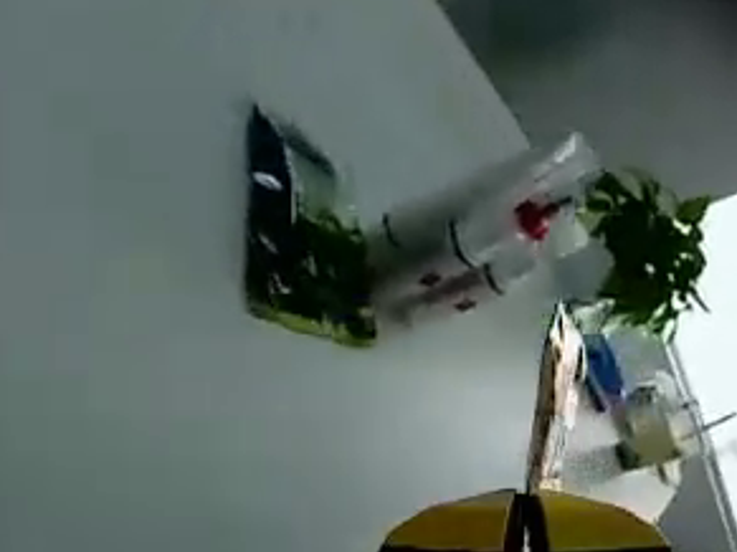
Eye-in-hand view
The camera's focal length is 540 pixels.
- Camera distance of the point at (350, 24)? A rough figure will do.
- Maybe 55cm.
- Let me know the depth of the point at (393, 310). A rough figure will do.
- Close to 40cm.
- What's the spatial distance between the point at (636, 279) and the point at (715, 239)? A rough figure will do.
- It comes to 153cm.
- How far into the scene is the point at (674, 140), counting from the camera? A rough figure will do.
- That's 230cm.
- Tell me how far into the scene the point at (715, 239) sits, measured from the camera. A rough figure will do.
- 213cm, roughly.
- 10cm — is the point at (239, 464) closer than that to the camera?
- no
